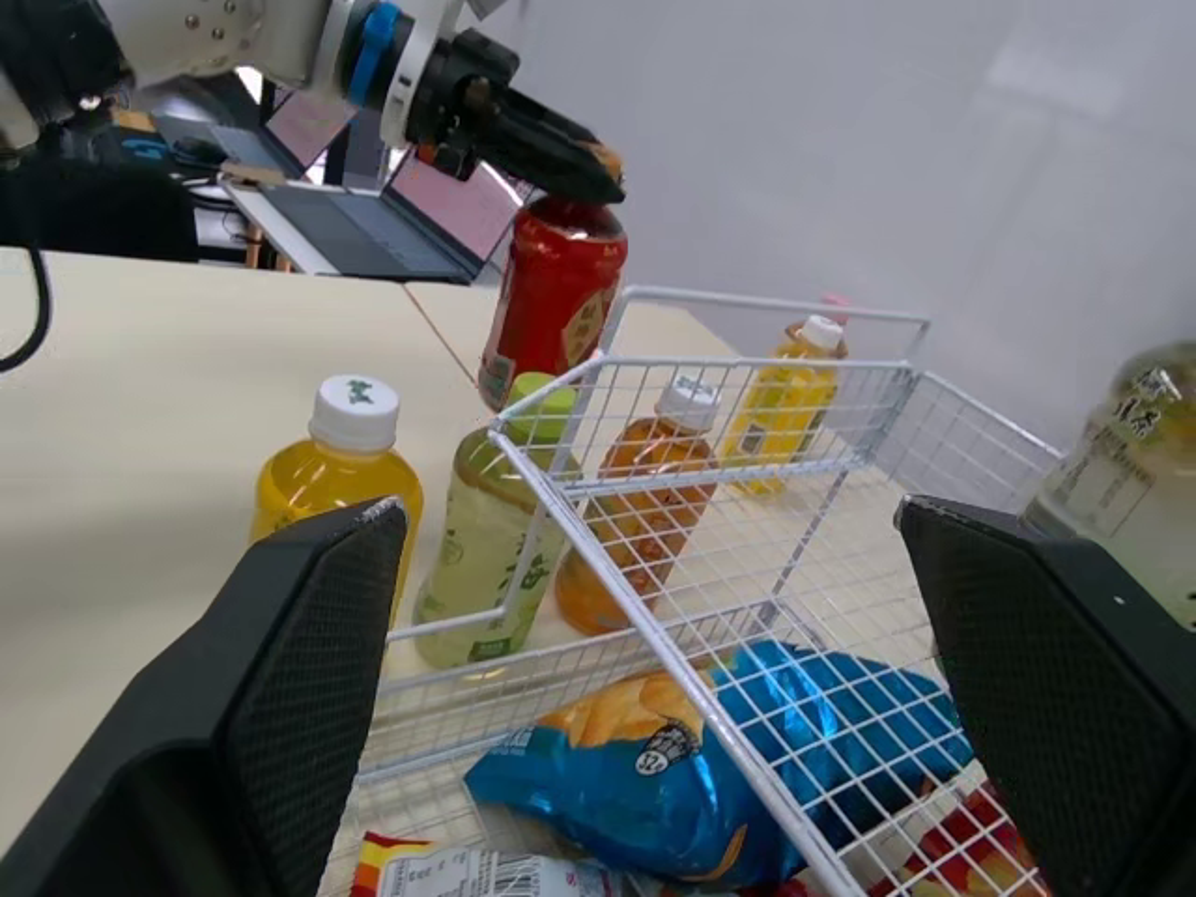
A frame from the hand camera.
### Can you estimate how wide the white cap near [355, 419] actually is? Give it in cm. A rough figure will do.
The breadth of the white cap near [355, 419] is about 3 centimeters.

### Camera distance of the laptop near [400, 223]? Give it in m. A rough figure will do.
From the lens, the laptop near [400, 223] is about 1.21 meters away.

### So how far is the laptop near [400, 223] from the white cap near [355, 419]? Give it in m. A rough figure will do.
Between the laptop near [400, 223] and the white cap near [355, 419], the distance is 1.05 meters.

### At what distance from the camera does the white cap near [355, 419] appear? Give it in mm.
Along the camera's viewing axis, the white cap near [355, 419] is 256 millimeters out.

